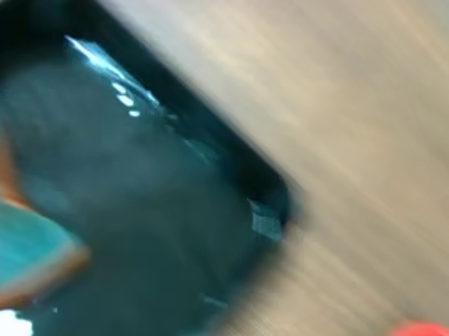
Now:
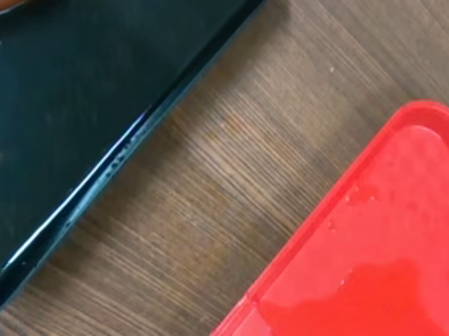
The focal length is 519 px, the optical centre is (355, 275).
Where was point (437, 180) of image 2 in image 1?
out of view
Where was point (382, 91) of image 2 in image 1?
[380, 316]
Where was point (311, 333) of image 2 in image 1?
out of view
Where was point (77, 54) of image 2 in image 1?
[88, 326]
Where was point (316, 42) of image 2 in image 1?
[315, 280]
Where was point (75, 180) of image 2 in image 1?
out of view
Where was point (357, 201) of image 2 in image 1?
out of view
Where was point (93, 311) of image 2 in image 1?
out of view
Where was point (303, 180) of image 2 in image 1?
out of view
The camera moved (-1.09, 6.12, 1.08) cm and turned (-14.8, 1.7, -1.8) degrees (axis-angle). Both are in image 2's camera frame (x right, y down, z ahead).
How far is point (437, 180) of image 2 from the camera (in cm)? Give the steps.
Match in image 1: out of view, so can't triangulate
Depth ≈ 37.9 cm
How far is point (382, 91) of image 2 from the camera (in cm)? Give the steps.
Match in image 1: (380, 316)
Lens distortion: small
Corrected for the turn = (380, 316) rotated by (14.8, -1.7, 1.8) degrees = (366, 181)
Parallax in y = 181 − 91 = 90 px
Pixels from centre = 181 − 275 = -94 px
Depth = (focal length × move down − pixels from centre × move ahead) / parallax = (519 × 6.12 − (-94) × 1.08) / 90 = (3176.28 − (-101.52)) / 90 = 3277.8 / 90 = 36.4 cm
